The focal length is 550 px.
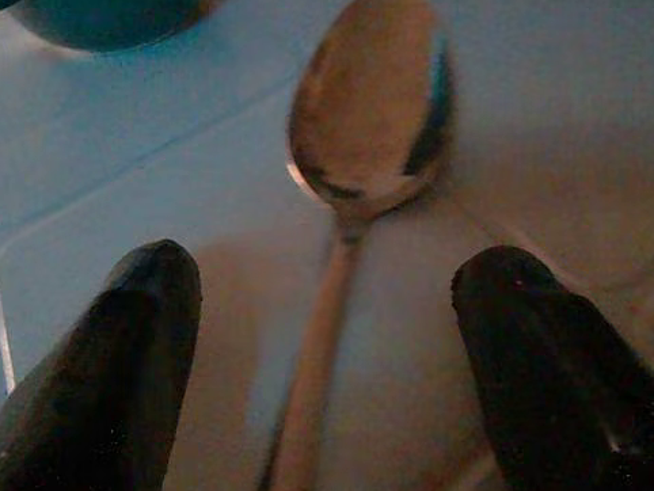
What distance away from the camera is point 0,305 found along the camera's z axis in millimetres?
113

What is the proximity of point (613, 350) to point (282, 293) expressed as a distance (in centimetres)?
6.0

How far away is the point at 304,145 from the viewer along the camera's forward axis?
0.416 feet

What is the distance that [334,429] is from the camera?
0.094 meters

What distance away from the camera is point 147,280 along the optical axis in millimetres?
78

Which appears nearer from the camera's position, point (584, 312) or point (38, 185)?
point (584, 312)

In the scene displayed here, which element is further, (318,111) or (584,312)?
(318,111)

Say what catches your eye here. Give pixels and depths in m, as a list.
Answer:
- handle (307, 383): 0.099 m

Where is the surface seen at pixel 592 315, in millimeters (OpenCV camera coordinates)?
(35, 9, 75)

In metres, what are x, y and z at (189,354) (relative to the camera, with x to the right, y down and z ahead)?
(-0.022, 0.018, 0.087)

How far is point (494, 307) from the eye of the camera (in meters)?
0.085

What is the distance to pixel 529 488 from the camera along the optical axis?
0.076 metres

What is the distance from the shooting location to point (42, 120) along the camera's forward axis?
157 mm

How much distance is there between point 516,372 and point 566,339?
0.036 feet

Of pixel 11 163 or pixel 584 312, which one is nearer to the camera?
pixel 584 312

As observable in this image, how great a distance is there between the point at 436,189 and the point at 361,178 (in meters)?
0.017

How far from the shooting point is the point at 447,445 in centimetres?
9.5
